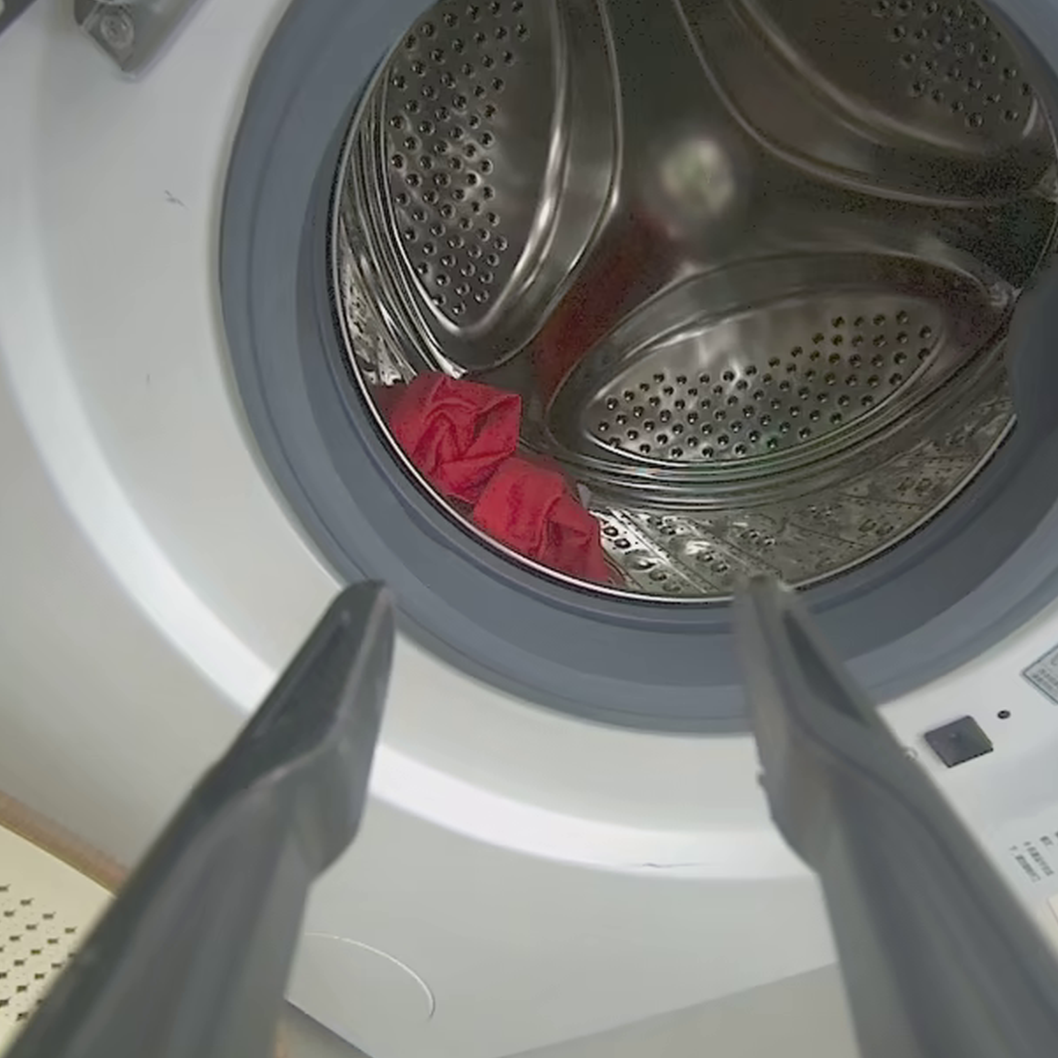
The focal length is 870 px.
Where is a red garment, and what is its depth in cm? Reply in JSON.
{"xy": [527, 518], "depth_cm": 49.3}
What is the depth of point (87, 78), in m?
0.287
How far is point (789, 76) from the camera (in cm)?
58.4
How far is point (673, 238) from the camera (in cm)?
66.2
